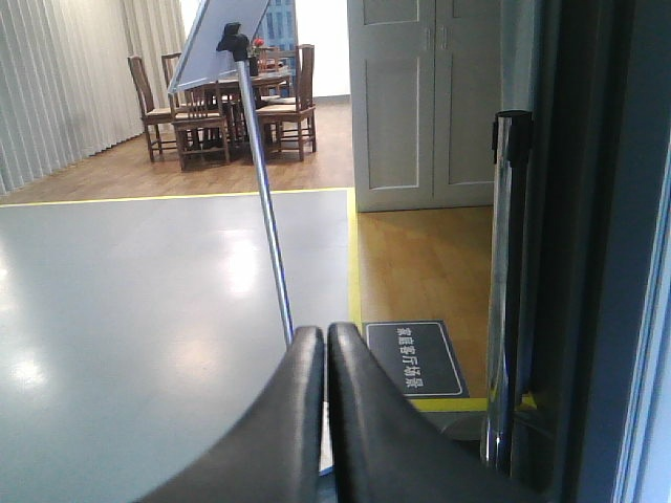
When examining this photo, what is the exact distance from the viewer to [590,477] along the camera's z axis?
1.744 feet

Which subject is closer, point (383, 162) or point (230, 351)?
point (230, 351)

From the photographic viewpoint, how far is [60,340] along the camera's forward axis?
207.2cm

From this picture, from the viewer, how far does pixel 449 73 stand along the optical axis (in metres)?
2.943

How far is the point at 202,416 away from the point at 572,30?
1394 millimetres

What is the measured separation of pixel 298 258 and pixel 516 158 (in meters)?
1.769

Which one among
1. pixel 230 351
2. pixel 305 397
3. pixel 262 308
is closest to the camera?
pixel 305 397

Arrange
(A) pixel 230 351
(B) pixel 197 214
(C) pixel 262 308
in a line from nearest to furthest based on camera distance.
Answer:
(A) pixel 230 351 < (C) pixel 262 308 < (B) pixel 197 214

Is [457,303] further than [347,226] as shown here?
No

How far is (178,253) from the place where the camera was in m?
2.888

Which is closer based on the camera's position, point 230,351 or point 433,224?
point 230,351

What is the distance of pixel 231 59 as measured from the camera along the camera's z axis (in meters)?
1.149

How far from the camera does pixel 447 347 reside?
5.964ft

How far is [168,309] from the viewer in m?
2.247

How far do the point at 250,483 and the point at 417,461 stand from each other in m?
0.021

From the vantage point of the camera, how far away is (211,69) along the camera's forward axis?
1094 millimetres

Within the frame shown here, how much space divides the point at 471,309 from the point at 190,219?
2.096 metres

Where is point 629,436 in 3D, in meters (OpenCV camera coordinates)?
(0.293, 0.198, 0.494)

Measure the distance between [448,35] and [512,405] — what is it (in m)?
2.223

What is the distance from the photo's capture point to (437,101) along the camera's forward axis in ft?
9.864

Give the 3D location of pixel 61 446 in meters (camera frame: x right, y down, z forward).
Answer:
(-0.738, 0.622, 1.483)

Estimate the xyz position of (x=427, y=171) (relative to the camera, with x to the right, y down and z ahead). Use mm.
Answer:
(648, -349, 3167)

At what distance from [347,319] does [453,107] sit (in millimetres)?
1584
